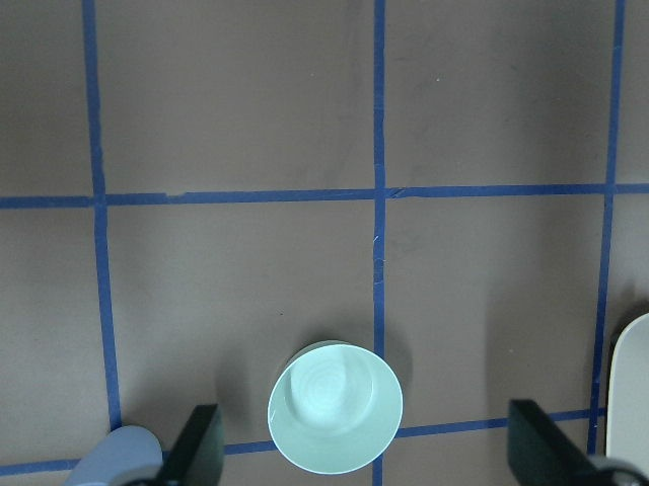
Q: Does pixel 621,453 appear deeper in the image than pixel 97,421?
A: Yes
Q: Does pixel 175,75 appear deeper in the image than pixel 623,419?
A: No
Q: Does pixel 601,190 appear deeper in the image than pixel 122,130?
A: Yes
